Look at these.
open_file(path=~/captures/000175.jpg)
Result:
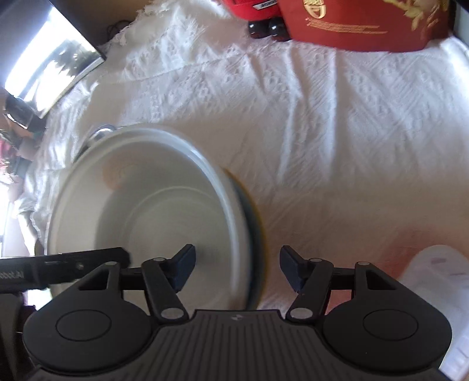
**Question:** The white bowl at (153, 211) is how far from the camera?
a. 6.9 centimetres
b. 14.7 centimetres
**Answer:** b. 14.7 centimetres

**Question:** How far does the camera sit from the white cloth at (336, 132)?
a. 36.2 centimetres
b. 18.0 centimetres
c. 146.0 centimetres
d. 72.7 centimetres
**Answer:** b. 18.0 centimetres

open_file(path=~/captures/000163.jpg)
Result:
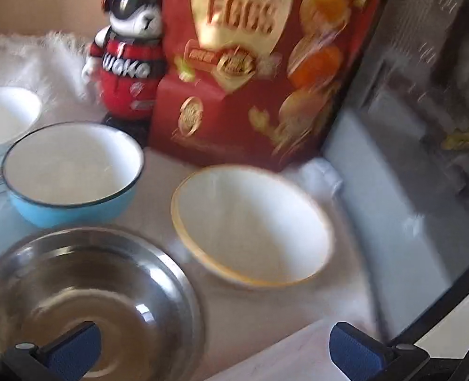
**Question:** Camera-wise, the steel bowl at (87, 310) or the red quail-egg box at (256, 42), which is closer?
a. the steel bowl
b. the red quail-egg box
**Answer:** a. the steel bowl

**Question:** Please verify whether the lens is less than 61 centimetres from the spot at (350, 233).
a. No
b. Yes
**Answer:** b. Yes

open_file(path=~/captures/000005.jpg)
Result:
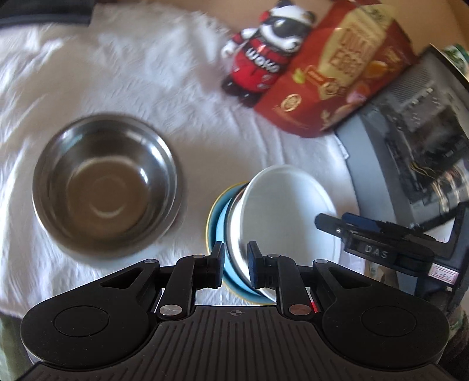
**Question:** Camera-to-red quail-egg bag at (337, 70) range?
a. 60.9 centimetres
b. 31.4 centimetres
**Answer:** b. 31.4 centimetres

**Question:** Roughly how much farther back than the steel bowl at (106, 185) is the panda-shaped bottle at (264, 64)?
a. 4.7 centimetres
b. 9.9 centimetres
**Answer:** b. 9.9 centimetres

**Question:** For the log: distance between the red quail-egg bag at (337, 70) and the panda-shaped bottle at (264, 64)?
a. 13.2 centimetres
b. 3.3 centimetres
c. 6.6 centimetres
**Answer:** a. 13.2 centimetres

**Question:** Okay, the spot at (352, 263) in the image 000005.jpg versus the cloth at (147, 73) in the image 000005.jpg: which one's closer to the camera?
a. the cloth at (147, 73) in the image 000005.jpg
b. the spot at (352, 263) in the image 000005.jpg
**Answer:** a. the cloth at (147, 73) in the image 000005.jpg

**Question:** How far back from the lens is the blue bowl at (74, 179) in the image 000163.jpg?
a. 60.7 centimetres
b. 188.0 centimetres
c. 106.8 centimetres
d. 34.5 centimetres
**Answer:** d. 34.5 centimetres

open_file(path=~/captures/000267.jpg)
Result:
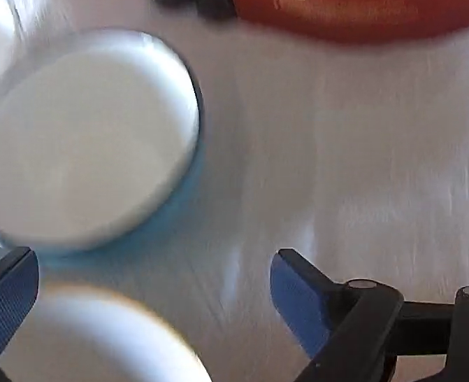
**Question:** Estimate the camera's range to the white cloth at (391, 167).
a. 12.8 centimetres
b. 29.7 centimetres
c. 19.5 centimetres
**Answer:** b. 29.7 centimetres

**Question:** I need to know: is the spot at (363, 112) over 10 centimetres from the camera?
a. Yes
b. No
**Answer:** a. Yes

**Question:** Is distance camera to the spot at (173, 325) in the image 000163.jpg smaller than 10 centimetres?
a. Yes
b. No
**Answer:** b. No

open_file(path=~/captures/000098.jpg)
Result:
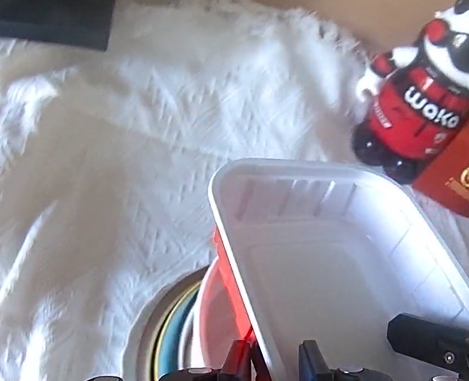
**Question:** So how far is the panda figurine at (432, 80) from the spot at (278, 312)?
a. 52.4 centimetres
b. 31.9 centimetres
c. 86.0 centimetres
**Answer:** b. 31.9 centimetres

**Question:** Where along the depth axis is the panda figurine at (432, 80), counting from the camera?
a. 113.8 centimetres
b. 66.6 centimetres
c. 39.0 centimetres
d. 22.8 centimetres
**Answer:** c. 39.0 centimetres

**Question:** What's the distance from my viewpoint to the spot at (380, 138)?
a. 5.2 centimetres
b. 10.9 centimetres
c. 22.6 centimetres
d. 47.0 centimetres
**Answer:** d. 47.0 centimetres

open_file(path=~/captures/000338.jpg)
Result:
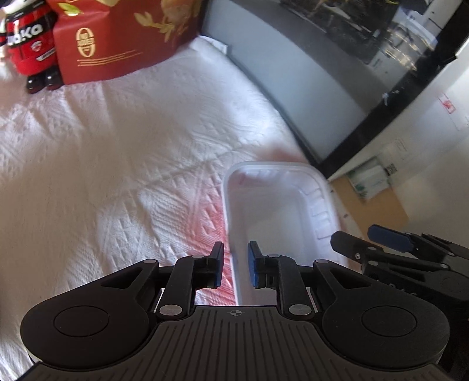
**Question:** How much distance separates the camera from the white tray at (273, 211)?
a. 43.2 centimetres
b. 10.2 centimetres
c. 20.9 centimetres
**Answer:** c. 20.9 centimetres

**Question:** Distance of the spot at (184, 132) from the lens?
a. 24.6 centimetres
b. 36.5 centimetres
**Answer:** a. 24.6 centimetres

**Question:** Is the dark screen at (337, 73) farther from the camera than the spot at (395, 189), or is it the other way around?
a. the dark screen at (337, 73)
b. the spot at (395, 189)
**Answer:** b. the spot at (395, 189)

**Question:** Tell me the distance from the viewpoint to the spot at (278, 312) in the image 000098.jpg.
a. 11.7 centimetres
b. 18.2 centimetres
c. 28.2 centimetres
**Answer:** b. 18.2 centimetres

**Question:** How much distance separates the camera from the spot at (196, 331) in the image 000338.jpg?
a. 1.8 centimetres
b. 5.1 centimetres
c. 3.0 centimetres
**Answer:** b. 5.1 centimetres

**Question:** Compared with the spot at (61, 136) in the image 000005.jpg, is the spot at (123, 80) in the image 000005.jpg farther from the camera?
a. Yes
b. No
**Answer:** a. Yes

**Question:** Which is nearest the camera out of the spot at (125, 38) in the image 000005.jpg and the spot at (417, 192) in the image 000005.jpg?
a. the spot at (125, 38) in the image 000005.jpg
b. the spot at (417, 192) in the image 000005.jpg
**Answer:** a. the spot at (125, 38) in the image 000005.jpg

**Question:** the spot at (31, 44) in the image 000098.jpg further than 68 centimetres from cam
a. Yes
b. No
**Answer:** b. No

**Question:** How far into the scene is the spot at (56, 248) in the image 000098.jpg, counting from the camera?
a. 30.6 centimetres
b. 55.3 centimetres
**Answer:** a. 30.6 centimetres

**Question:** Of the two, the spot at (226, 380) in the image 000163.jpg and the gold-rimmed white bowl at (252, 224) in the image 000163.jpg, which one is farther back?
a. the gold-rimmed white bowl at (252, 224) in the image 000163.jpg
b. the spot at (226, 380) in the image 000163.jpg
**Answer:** a. the gold-rimmed white bowl at (252, 224) in the image 000163.jpg

